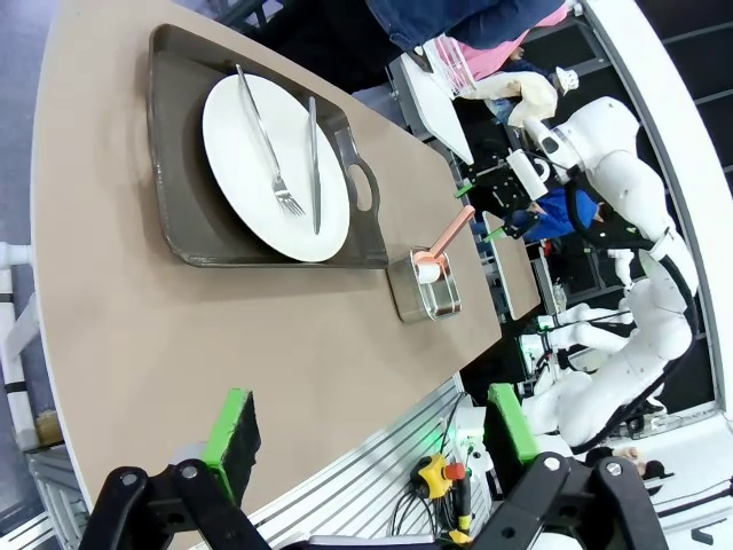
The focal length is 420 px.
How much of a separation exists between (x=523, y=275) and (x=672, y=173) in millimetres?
2735

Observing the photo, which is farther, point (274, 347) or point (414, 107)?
point (414, 107)

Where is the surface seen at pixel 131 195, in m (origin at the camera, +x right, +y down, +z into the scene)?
(-0.205, -0.075, 0.319)

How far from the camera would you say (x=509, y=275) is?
7.229ft

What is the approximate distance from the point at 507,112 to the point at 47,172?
3.363m

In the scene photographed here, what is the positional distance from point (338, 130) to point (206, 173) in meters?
0.314

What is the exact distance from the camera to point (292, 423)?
0.407 meters

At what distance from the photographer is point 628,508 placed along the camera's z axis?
7.9 centimetres

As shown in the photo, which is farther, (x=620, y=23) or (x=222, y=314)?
(x=620, y=23)

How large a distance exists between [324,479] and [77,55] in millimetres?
657

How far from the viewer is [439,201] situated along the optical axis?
3.490ft

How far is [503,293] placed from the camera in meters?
2.075

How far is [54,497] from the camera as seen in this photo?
0.683m

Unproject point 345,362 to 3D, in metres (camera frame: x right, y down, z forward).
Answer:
(-0.026, 0.102, 0.517)

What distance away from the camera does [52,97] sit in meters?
0.258

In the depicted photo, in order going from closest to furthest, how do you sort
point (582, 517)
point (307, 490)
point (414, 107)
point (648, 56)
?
point (582, 517) < point (307, 490) < point (414, 107) < point (648, 56)

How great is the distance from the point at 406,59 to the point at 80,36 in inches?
49.55

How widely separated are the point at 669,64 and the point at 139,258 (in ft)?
17.385

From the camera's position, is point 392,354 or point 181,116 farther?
point 392,354

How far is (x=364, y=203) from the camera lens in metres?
0.696

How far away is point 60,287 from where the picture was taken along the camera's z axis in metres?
0.244

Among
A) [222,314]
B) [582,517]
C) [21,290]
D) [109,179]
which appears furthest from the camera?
[21,290]

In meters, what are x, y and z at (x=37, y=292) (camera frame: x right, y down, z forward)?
(-0.231, 0.008, 0.228)
